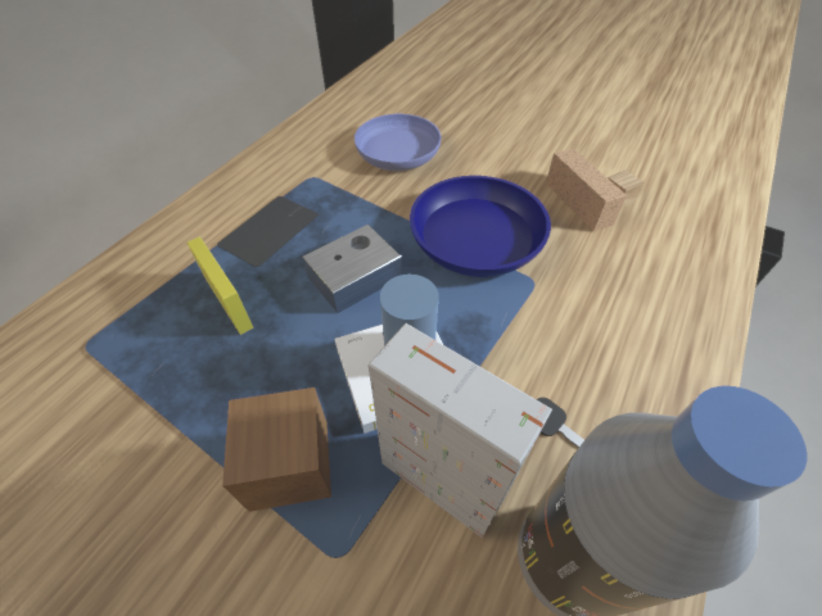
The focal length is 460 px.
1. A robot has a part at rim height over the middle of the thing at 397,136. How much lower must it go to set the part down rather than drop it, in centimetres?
1.6 cm
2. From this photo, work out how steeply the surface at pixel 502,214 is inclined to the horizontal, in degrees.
0 degrees
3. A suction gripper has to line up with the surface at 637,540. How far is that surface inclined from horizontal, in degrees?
62 degrees
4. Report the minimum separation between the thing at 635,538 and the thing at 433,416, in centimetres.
1.6 cm
